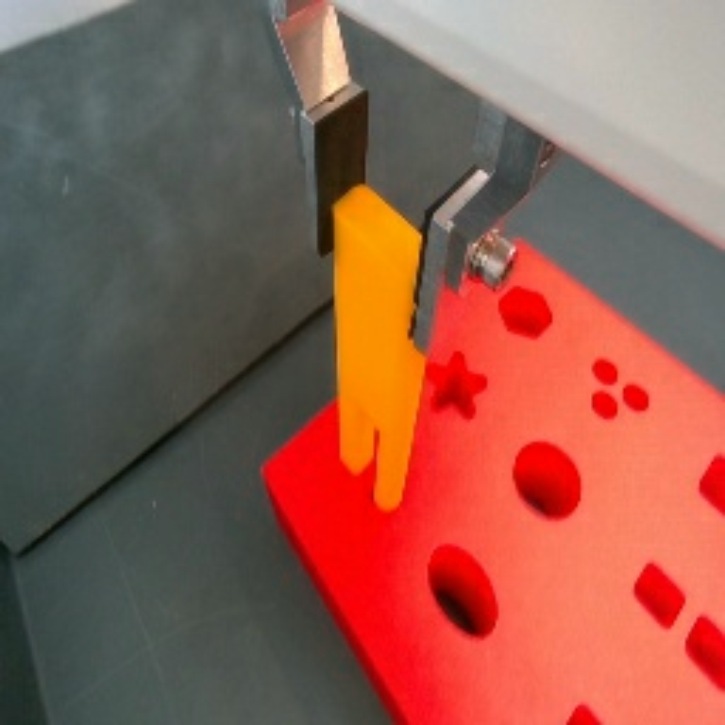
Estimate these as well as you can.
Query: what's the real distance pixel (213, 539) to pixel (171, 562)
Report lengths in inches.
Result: About 1.1 in.
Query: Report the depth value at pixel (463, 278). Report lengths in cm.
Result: About 10.8 cm.
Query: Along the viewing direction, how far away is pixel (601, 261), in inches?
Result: It's about 15.3 in away.
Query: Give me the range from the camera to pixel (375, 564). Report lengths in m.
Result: The camera is 0.224 m from pixel (375, 564).
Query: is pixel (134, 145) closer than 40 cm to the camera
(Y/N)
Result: Y
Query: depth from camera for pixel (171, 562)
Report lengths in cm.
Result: 27.9 cm from the camera.
